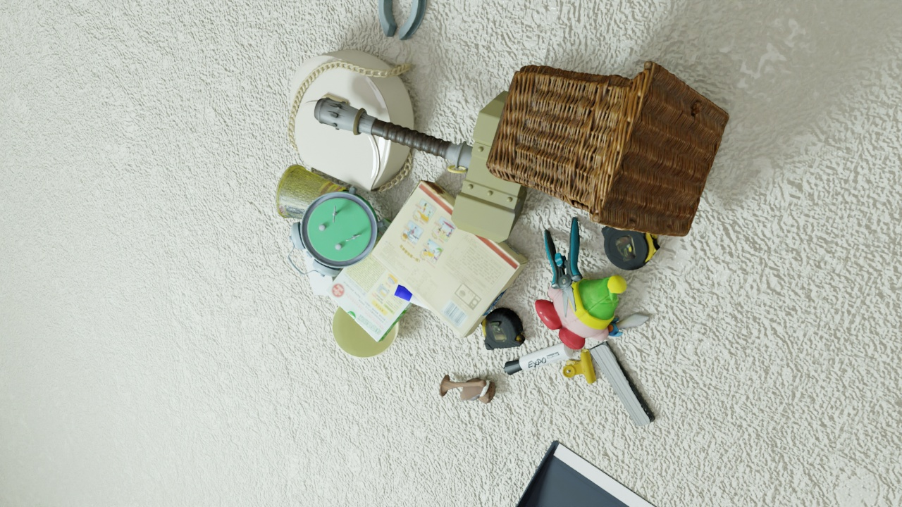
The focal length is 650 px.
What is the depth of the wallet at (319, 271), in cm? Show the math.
Opposite edges: (303, 252), (339, 272)
Real size ≈ 7.7 cm
Size in the image = √((339 - 303)² + (272 - 252)²) = 41 px
Distance = focal length × real size / size in the image = 650 × 7.7 / 41 = 122.1 cm
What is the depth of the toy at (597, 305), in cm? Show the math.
Opposite edges: (536, 313), (626, 281)
Real size ≈ 13.4 cm
Size in the image = √((626 - 536)² + (313 - 281)²) = 96 px
Distance = focal length × real size / size in the image = 650 × 13.4 / 96 = 90.7 cm
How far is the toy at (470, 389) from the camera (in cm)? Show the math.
Opposite edges: (439, 385), (495, 392)
Real size ≈ 9.5 cm
Size in the image = √((495 - 439)² + (392 - 385)²) = 56 px
Distance = focal length × real size / size in the image = 650 × 9.5 / 56 = 110.3 cm
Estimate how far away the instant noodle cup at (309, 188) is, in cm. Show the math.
Opposite edges: (276, 191), (347, 191)
Real size ≈ 12.5 cm
Size in the image = 347 - 276 = 71 px
Distance = focal length × real size / size in the image = 650 × 12.5 / 71 = 114.4 cm
